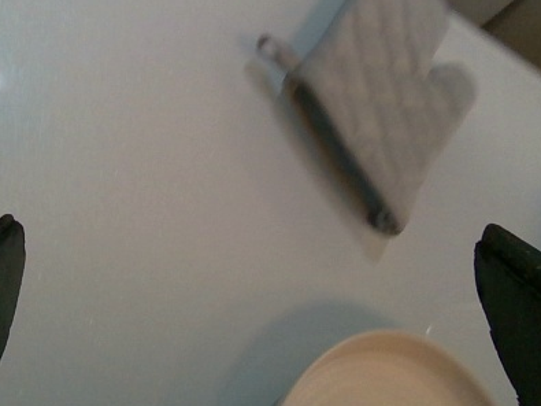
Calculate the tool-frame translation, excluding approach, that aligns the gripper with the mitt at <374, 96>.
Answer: right 0.130 metres / down 0.125 metres
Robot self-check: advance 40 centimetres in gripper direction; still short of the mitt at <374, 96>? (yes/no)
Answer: no
